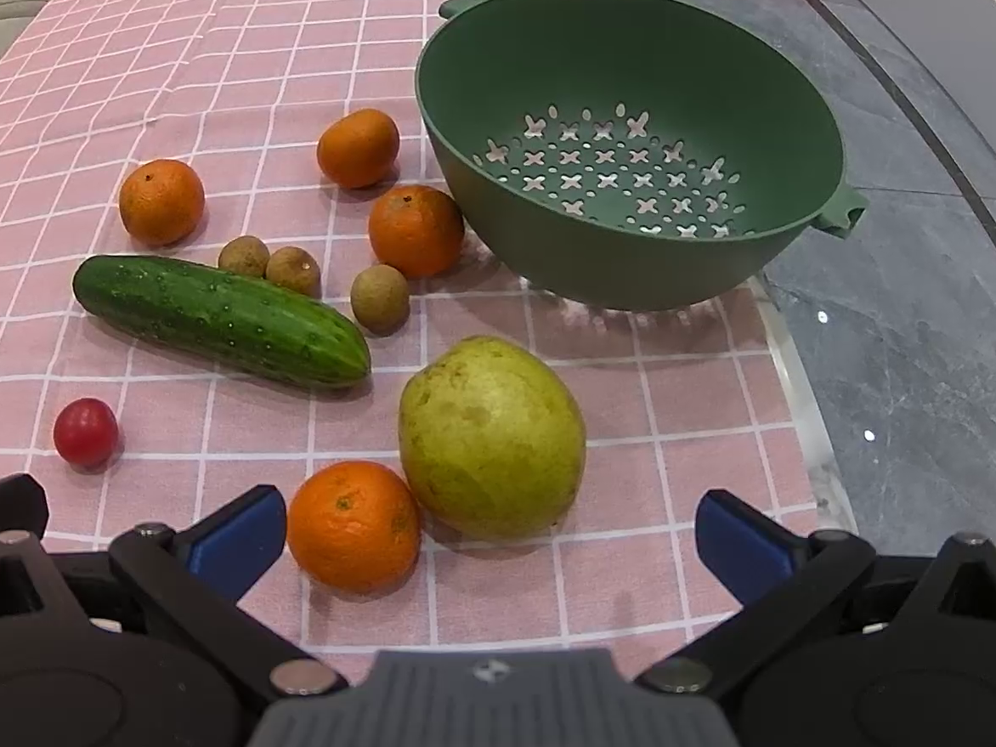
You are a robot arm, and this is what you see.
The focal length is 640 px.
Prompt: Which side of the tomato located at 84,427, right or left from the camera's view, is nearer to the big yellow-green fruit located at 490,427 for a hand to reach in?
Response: right

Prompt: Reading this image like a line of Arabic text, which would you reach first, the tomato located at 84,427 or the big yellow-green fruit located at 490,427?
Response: the big yellow-green fruit

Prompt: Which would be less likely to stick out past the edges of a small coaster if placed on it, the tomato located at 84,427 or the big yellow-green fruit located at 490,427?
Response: the tomato

